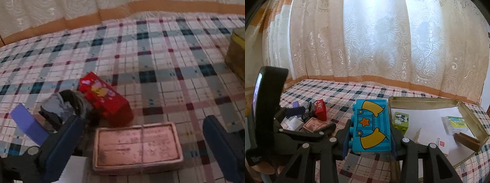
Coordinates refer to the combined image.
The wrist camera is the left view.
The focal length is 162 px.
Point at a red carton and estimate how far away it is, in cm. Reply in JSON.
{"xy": [105, 97], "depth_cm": 14.6}
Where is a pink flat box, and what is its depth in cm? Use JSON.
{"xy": [137, 147], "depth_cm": 12.4}
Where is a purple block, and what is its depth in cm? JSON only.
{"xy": [29, 124], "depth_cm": 11.8}
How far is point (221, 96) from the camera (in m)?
0.18
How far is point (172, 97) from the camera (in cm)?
18.3
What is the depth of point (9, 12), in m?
0.28
